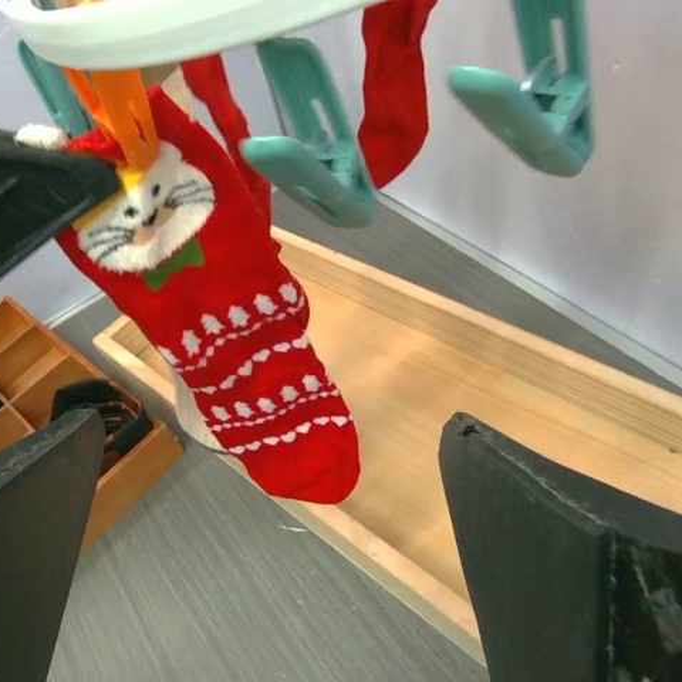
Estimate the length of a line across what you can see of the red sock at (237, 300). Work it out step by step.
Physical size ≈ 7.2 cm
Edge pixels: (166, 359), (283, 264)
Size in pixels = sqrt((283 - 166)^2 + (359 - 264)^2) = 151 px
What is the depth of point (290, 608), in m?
0.478
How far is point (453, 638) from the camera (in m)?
0.423
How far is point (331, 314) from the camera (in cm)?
66.1
